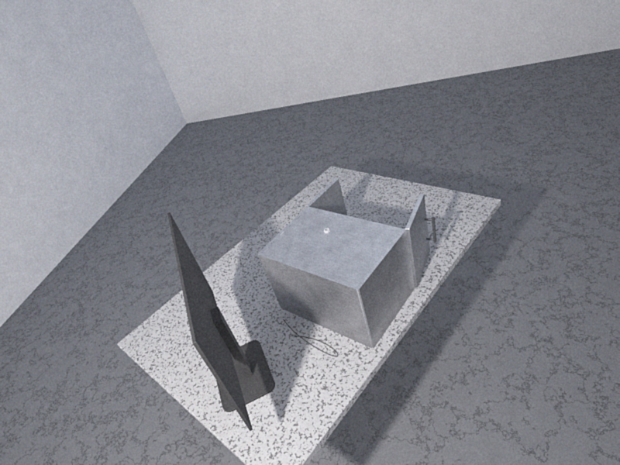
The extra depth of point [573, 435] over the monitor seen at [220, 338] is 0.34m.
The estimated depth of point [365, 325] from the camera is 1.26m.
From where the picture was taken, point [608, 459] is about 1.45m away.
